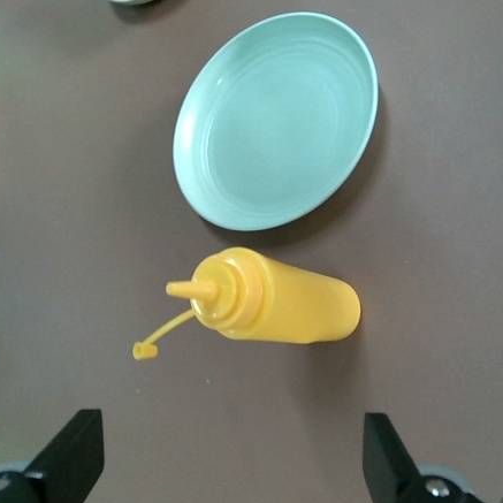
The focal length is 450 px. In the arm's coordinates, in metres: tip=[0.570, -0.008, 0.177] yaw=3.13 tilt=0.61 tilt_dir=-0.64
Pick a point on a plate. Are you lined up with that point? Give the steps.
Plate: pixel (277, 114)
Where the gripper would land if it went straight down: (373, 390)
Offset right in the image ≈ -0.071 m
Offset up in the image ≈ 0.239 m
Image right, in the arm's axes = (cos(yaw), sin(yaw)) = (cos(3.13), sin(3.13)) = (-1.000, 0.012)
Image up, in the arm's axes = (-sin(yaw), cos(yaw)) = (-0.012, -1.000)
Move = offset right * image right + offset up * image up = -0.071 * (-1.000, 0.012) + 0.239 * (-0.012, -1.000) = (0.068, -0.240) m
New position = tip + move = (0.570, -0.008) + (0.068, -0.240) = (0.638, -0.248) m
Length of the move = sqrt(0.068^2 + (-0.240)^2) = 0.249 m
Lined up (within 0.02 m)? 0.249 >= 0.02, so no
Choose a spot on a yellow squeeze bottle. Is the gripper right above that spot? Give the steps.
Yellow squeeze bottle: pixel (252, 297)
Where the gripper would land if it went straight down: (373, 390)
Offset right in the image ≈ -0.011 m
Offset up in the image ≈ 0.051 m
Image right, in the arm's axes = (cos(yaw), sin(yaw)) = (cos(3.13), sin(3.13)) = (-1.000, 0.012)
Image up, in the arm's axes = (-sin(yaw), cos(yaw)) = (-0.012, -1.000)
Move = offset right * image right + offset up * image up = -0.011 * (-1.000, 0.012) + 0.051 * (-0.012, -1.000) = (0.010, -0.051) m
New position = tip + move = (0.570, -0.008) + (0.010, -0.051) = (0.580, -0.059) m
Length of the move = sqrt(0.010^2 + (-0.051)^2) = 0.052 m
Lined up (within 0.02 m)? 0.052 >= 0.02, so no
